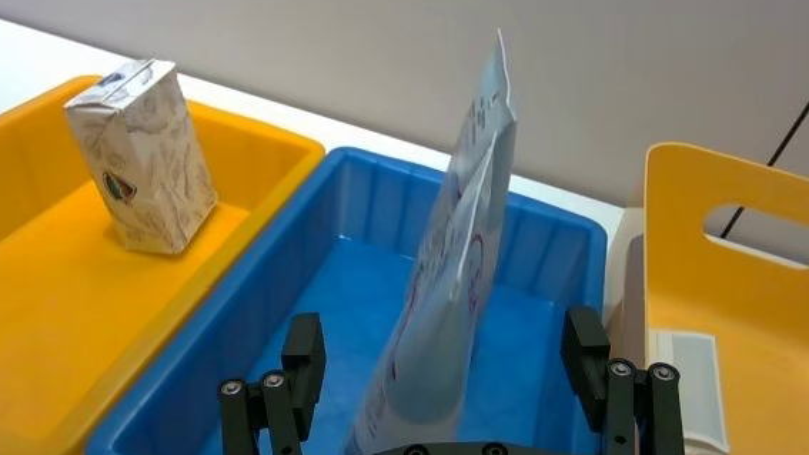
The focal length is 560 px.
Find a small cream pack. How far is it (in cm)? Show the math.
Pixel: (131, 129)
Edges: (114, 71), (172, 253)
Size in the image = sqrt((172 - 114)**2 + (253 - 71)**2) = 191 px
True size ~ 10.7 cm
Depth = focal length * true size / size in the image = 560 * 10.7 / 191 = 31.4 cm
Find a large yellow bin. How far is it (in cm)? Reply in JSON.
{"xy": [69, 311], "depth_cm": 30.8}
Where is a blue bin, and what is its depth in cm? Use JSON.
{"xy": [334, 254], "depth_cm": 37.7}
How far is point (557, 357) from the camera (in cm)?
32.5
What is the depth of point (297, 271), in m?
0.33
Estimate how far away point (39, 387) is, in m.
0.27
